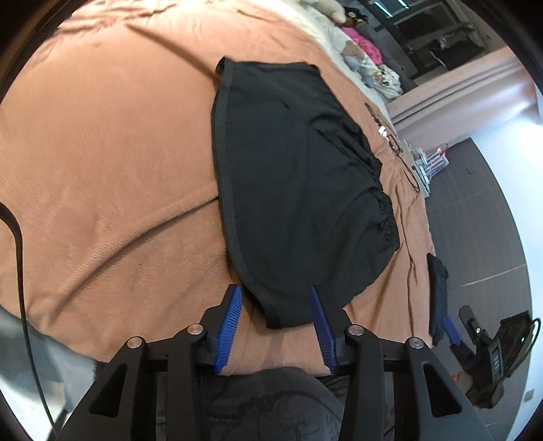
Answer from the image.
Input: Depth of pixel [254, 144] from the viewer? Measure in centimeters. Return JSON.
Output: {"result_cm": 18.8}
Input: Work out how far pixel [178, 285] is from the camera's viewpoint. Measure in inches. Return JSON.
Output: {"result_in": 4.9}
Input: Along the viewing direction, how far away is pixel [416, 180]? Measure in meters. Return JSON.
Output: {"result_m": 0.666}
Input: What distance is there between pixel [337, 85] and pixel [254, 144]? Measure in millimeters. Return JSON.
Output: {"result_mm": 535}
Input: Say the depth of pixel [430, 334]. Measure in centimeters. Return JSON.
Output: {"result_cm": 44.7}
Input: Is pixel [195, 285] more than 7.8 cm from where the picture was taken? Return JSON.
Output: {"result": true}
